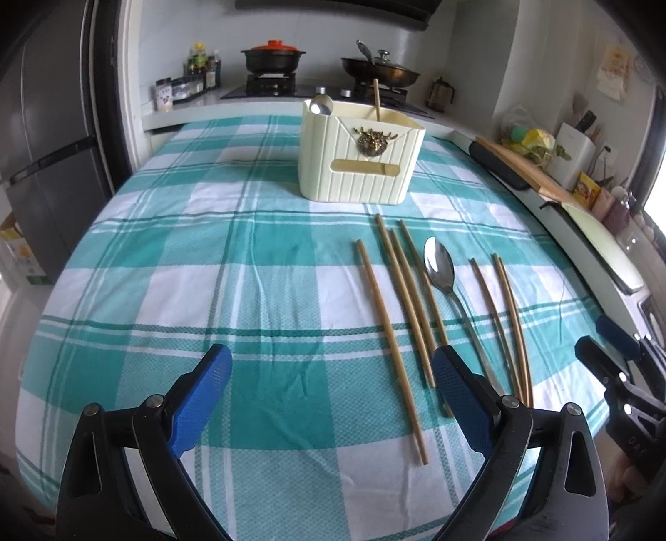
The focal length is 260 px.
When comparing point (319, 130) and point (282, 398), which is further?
point (319, 130)

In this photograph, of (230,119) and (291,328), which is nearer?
(291,328)

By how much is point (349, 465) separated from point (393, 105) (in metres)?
1.041

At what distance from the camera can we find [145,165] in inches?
15.91

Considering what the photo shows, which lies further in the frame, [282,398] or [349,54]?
[349,54]

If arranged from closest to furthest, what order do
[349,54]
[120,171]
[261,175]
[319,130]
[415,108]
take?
1. [319,130]
2. [261,175]
3. [120,171]
4. [415,108]
5. [349,54]

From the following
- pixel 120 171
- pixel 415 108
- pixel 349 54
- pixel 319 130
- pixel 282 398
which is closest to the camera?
pixel 282 398

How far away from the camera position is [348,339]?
21.4 cm

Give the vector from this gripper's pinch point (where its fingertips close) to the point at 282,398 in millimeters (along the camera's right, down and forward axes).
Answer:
(-35, 55, 41)

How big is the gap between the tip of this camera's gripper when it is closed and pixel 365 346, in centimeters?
8.9

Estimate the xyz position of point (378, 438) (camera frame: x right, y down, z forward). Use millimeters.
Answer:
(35, 118, 157)

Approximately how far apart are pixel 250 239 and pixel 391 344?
188 mm

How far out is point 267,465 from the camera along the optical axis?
13.4 cm

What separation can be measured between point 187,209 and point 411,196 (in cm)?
35.2

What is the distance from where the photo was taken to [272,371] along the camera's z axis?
0.606ft

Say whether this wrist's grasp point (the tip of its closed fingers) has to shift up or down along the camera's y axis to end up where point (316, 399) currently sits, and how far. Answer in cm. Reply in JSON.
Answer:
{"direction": "down", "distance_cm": 5.7}

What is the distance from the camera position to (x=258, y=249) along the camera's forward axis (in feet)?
0.897

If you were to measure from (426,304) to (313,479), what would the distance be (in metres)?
0.194

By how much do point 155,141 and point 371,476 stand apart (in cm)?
95.7

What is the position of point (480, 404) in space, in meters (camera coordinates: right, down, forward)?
(0.050, 0.043, 0.067)

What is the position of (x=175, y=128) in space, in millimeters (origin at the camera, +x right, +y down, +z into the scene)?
(-484, -460, 599)

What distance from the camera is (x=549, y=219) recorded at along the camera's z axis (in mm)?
406

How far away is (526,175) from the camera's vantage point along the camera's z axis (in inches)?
17.98

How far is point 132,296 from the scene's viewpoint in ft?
0.672

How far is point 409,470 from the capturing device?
13.9 centimetres

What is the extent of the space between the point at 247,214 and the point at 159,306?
0.537ft

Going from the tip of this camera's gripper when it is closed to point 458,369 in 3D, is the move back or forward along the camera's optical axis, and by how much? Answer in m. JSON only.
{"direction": "back", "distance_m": 0.044}
